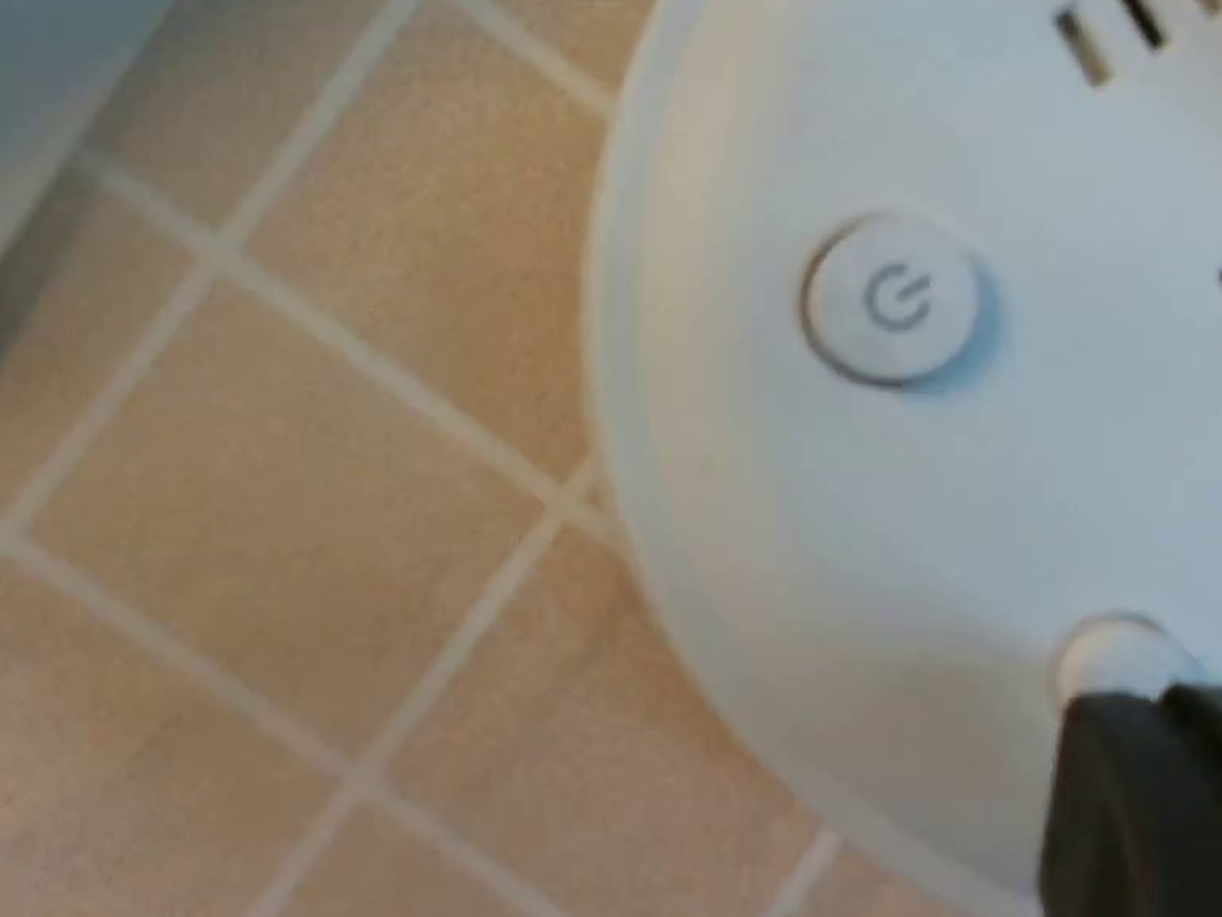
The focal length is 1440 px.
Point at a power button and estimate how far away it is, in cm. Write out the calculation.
Location: (891, 295)
Endpoints: (808, 279), (975, 320)
Size in pixels = sqrt((975 - 808)**2 + (320 - 279)**2) = 172 px
Actual size ~ 1.6 cm
Depth = focal length * actual size / size in pixels = 1440 * 1.6 / 172 = 13.4 cm
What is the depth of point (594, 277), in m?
0.137
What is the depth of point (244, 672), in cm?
16.2
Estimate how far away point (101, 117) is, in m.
0.158
